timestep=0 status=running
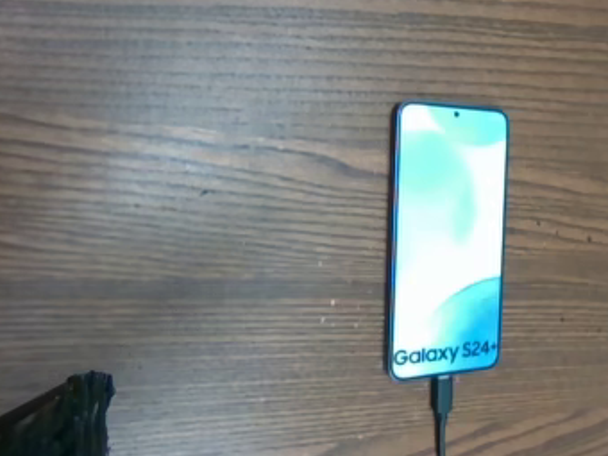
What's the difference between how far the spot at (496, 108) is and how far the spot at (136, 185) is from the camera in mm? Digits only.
48
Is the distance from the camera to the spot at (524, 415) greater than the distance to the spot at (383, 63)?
yes
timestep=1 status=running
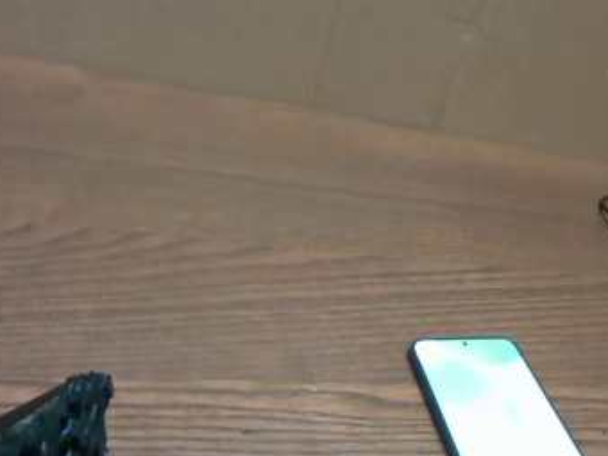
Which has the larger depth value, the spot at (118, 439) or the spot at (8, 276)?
spot at (8, 276)
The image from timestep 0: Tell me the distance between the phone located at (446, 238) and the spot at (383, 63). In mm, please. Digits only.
106
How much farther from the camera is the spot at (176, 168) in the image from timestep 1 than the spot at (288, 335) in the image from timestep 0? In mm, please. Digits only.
155
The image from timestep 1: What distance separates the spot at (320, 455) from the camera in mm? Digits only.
283
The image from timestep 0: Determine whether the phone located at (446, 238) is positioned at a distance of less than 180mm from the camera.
no
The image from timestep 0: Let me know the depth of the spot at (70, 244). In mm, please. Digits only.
278
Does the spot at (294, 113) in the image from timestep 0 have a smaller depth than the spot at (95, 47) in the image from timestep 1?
yes
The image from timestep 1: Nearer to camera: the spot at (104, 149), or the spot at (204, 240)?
spot at (204, 240)
